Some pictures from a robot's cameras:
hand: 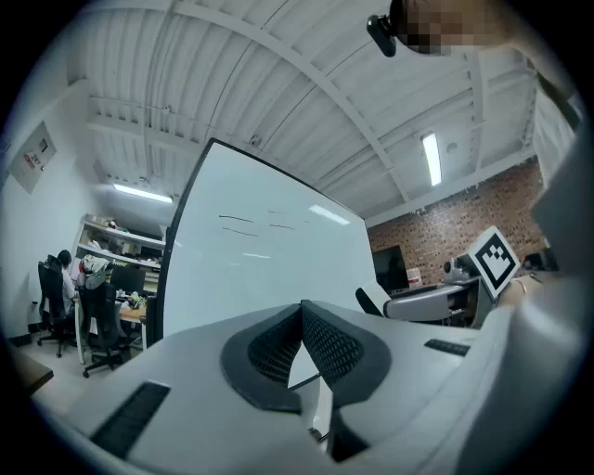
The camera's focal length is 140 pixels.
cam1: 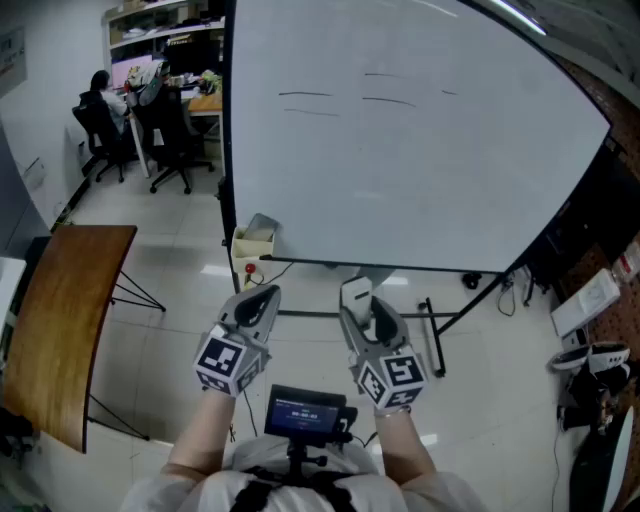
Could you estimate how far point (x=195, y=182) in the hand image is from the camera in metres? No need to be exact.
0.31
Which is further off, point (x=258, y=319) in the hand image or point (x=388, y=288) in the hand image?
point (x=388, y=288) in the hand image
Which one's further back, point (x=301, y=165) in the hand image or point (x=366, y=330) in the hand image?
point (x=301, y=165) in the hand image
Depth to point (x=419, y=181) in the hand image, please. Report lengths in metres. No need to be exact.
1.63
